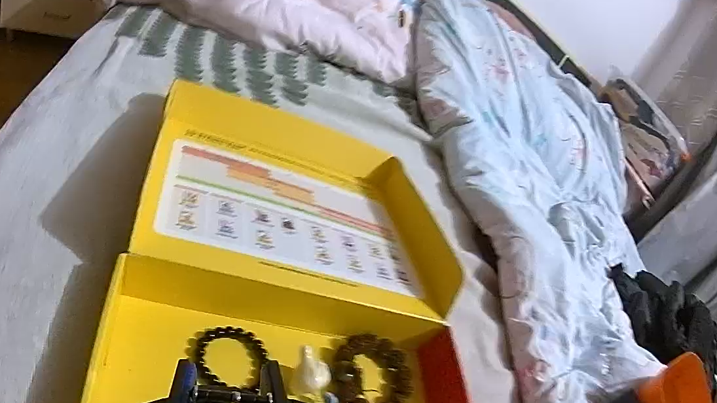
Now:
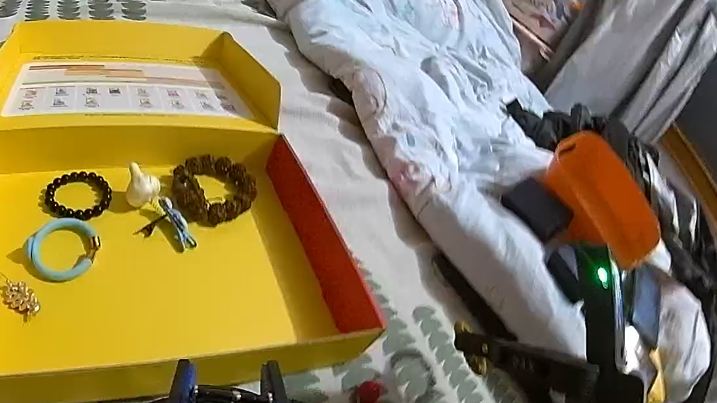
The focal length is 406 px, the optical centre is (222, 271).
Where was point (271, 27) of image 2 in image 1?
[424, 145]
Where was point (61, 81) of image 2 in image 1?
[224, 187]
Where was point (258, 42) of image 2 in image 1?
[417, 169]
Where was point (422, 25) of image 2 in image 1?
[549, 160]
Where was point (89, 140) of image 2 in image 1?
[258, 295]
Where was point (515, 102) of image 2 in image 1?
[620, 265]
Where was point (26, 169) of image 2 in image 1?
[169, 300]
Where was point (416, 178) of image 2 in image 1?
[541, 379]
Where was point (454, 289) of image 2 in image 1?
out of view
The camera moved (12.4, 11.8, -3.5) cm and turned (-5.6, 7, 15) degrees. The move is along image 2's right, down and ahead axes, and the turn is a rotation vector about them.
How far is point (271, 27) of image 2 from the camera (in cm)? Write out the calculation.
Same point in image 1: (424, 145)
Lens distortion: too large to triangulate
Depth ≈ 75.7 cm
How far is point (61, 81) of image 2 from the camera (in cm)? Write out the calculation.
Same point in image 1: (224, 187)
Lens distortion: too large to triangulate
Depth ≈ 43.2 cm
